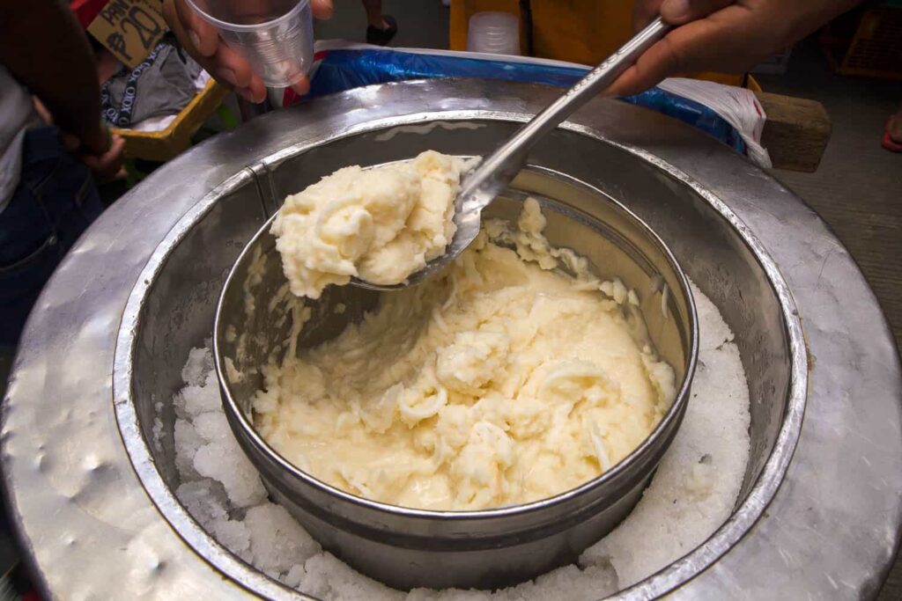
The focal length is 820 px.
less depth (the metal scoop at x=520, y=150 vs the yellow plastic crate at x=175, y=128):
the metal scoop
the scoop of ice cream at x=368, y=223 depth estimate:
46.2 centimetres
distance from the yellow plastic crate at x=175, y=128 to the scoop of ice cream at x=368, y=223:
64.2 centimetres
